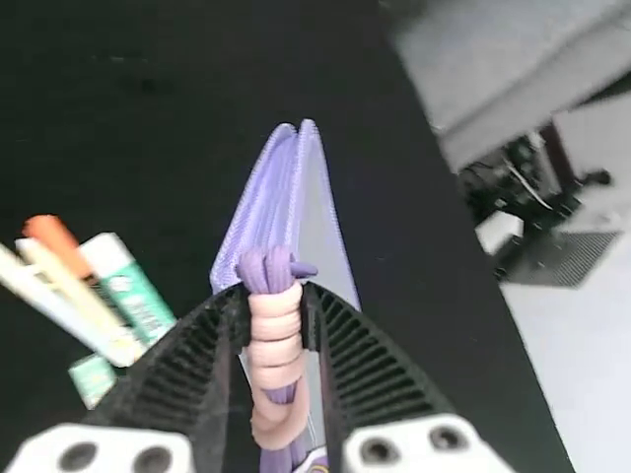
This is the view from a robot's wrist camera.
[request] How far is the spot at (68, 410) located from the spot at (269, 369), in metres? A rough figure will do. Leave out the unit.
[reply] 0.19
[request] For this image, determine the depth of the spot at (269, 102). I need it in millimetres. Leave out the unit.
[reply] 325
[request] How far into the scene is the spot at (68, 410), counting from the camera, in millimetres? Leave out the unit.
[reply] 254
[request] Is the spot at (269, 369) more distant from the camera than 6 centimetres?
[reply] yes
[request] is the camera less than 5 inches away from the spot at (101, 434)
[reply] yes
